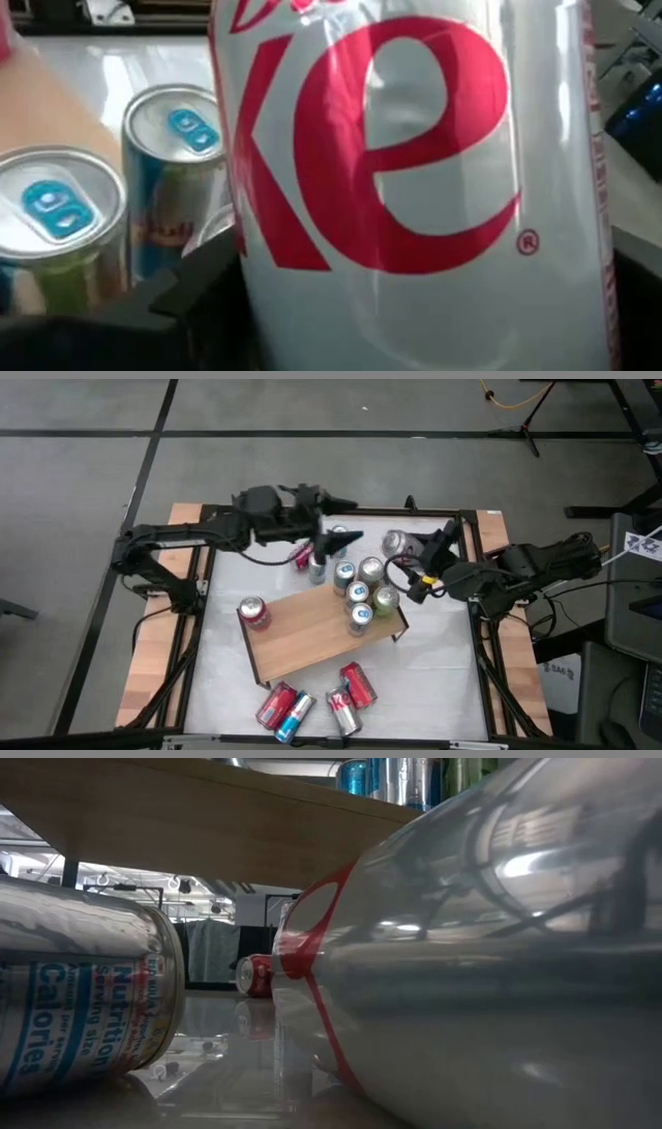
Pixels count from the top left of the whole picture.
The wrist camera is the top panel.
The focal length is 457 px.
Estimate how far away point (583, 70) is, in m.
0.07
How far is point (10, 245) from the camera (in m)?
0.15
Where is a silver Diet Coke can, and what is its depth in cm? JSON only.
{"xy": [412, 177], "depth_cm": 6.2}
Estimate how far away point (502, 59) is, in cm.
6.2
